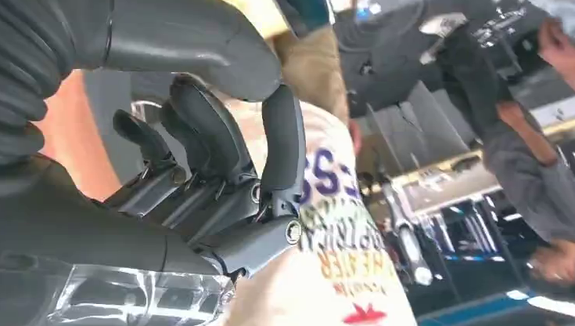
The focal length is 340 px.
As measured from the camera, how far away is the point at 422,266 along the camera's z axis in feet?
6.173

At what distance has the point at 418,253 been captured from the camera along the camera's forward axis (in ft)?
6.322

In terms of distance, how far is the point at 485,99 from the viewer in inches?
76.61

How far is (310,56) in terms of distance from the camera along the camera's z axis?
2.406 ft

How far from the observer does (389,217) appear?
2050 mm

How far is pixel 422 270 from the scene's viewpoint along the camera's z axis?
1.869 meters

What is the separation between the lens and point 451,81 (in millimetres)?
2216

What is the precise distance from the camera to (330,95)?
0.731m
